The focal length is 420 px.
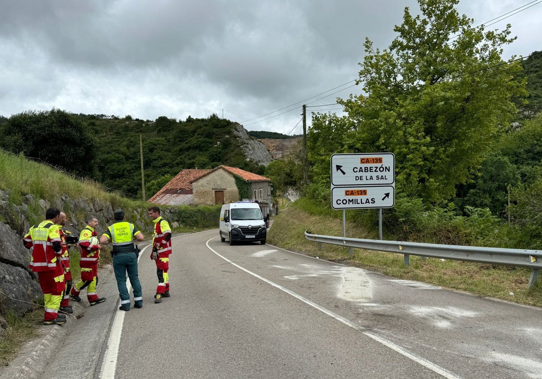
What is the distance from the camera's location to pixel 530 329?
5.37 meters

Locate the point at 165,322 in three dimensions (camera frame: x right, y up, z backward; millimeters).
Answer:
(-1590, -2012, -6328)

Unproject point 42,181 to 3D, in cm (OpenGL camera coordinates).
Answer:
(-772, 28, -1420)

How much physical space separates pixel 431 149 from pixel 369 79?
27.7 ft

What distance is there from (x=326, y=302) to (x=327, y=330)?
168cm

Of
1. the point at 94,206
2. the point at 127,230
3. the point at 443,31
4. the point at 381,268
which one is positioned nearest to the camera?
the point at 127,230

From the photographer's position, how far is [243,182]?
187 ft

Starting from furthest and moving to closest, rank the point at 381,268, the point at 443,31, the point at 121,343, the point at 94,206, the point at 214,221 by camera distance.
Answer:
1. the point at 214,221
2. the point at 443,31
3. the point at 94,206
4. the point at 381,268
5. the point at 121,343

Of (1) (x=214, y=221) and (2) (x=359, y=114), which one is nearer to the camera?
(2) (x=359, y=114)

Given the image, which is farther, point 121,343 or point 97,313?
point 97,313

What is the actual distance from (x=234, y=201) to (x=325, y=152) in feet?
94.8

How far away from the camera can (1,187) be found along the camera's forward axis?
10164mm

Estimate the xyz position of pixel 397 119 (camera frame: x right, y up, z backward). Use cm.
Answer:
(657, 363, -2186)

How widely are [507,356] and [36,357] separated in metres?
5.24

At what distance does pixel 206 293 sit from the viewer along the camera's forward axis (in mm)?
8594

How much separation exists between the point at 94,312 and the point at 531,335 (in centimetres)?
682

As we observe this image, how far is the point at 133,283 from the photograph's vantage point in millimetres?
7410

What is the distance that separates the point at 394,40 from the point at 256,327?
85.4ft

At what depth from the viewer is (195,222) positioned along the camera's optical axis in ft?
146

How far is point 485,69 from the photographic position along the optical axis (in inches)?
885

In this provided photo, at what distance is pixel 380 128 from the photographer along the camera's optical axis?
2236cm

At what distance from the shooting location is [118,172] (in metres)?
65.6
